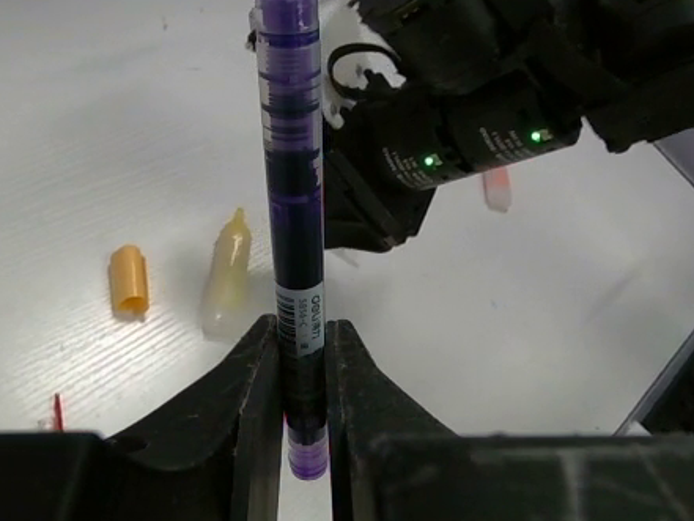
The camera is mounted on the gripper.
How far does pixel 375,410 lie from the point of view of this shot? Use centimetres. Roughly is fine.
about 9 cm
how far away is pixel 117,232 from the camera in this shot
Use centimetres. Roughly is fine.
about 42 cm
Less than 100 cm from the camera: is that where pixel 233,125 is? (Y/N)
Y
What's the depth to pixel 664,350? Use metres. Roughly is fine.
about 0.58 m
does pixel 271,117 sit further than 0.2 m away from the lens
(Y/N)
N
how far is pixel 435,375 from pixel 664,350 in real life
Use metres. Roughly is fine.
about 0.26 m
